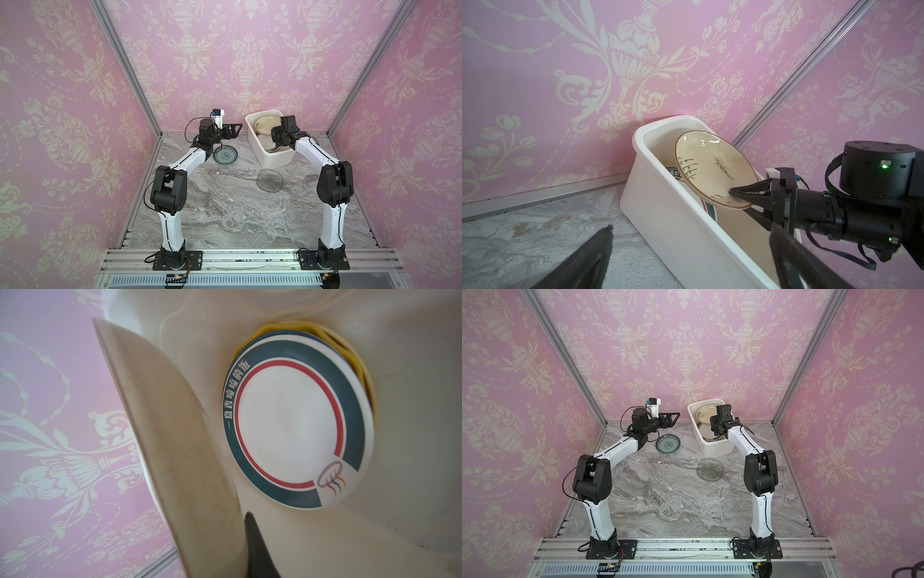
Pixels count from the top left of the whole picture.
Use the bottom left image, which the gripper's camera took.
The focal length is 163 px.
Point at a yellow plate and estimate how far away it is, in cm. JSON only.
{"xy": [364, 372], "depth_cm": 13.8}
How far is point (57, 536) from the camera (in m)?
0.282
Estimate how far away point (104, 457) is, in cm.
25.1
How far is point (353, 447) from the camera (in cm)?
13.5
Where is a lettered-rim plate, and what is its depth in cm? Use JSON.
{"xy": [295, 421], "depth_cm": 17.7}
